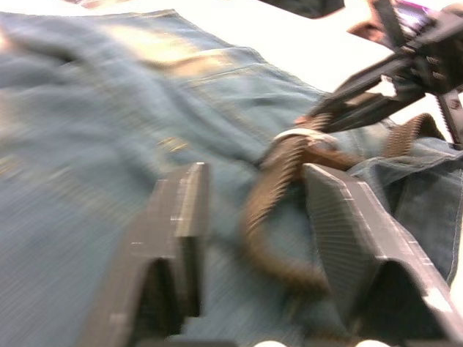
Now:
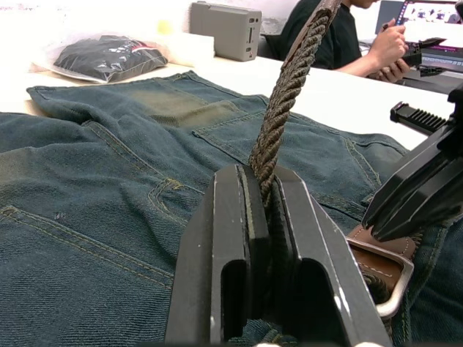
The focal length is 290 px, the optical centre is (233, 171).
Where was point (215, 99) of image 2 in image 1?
[203, 47]
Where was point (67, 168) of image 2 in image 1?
[58, 118]
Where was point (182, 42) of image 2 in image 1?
out of view
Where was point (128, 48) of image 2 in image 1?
out of view
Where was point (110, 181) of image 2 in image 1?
[108, 136]
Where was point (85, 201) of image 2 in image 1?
[85, 157]
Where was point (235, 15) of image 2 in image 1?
out of view
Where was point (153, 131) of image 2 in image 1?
[144, 81]
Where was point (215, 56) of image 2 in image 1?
out of view
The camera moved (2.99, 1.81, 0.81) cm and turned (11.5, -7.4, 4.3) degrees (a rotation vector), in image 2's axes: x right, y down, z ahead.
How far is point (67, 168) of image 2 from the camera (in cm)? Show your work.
Match in image 1: (58, 118)
Lens distortion: small
Without the rotation = (58, 118) rotated by (-11.5, 7.4, -4.3) degrees = (106, 189)
Disparity in x = 106 - 67 = 39 px
Pixels from centre = 106 - 233 = -127 px
Depth = (focal length * move right - pixels from centre * move ahead) / disparity = (290 * 2.99 - (-127) * 0.81) / 39 = (867.1 - (-102.87)) / 39 = 969.97 / 39 = 24.9 cm
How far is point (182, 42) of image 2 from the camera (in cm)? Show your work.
Match in image 1: out of view, so can't triangulate
Estimated depth: about 67.3 cm
